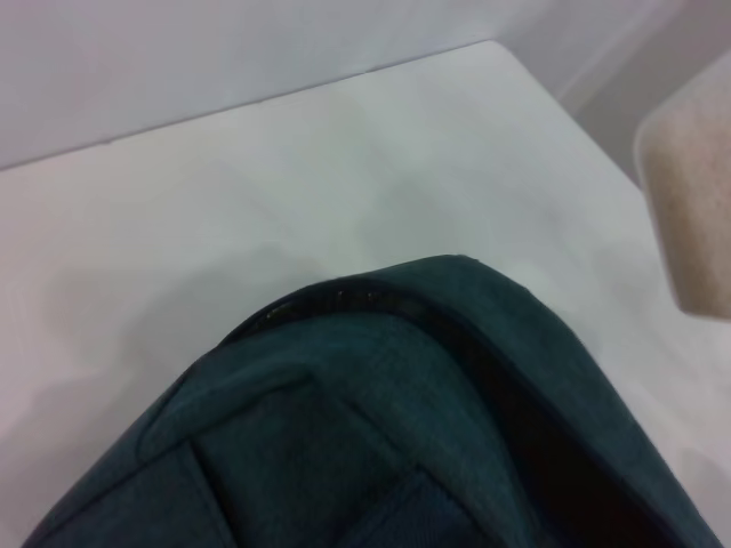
> Range to the surface at <216, 152>, in cm?
Around 47.7 centimeters.
> I'd like to know which is nearer the camera: the surface at <65, 215> or the surface at <181, 129>.
Going with the surface at <65, 215>.
> I'd like to know the distance between the surface at <181, 129> and the surface at <19, 378>. In cm, please.
Somewhere around 20.6 centimeters.
